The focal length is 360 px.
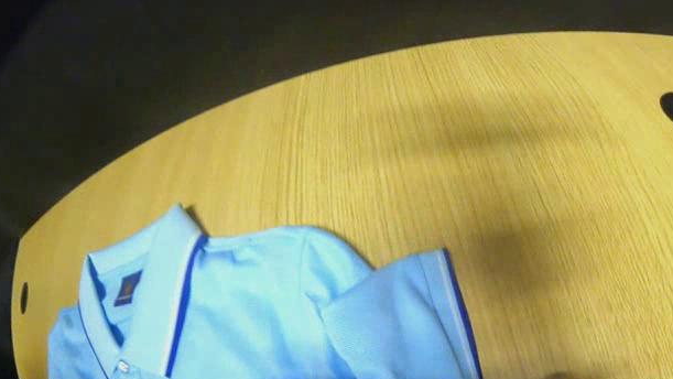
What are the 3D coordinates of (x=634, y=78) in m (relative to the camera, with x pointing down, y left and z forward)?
(-0.114, -0.215, 0.190)

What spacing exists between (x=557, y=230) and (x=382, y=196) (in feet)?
0.316

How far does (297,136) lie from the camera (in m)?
0.256

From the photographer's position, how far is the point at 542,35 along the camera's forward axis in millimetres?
252

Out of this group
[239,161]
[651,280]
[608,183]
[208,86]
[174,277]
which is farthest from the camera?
[208,86]

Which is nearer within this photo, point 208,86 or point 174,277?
point 174,277

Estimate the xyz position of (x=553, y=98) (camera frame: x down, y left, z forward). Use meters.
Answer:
(-0.077, -0.139, 0.200)

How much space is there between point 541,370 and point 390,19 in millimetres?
303

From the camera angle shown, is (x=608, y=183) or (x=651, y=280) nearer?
(x=651, y=280)

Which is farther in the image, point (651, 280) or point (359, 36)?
point (359, 36)

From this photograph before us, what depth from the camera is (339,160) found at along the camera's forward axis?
0.737 feet

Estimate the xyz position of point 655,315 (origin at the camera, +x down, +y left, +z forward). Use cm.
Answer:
(6.2, -13.9, 9.8)

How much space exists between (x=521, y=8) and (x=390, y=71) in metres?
0.135

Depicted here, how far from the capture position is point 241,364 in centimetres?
16.6

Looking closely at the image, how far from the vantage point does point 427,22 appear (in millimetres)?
268

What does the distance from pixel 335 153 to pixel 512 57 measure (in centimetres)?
16.4

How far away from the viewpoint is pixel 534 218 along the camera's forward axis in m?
0.153

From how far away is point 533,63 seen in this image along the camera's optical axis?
230 millimetres

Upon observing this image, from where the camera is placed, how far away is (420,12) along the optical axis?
0.262 m

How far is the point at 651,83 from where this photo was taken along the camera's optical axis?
18.3 centimetres

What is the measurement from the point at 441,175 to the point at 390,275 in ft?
0.232

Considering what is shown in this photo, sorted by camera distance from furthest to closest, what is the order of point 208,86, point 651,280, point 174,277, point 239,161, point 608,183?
1. point 208,86
2. point 239,161
3. point 174,277
4. point 608,183
5. point 651,280

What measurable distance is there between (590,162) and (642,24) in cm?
24.7
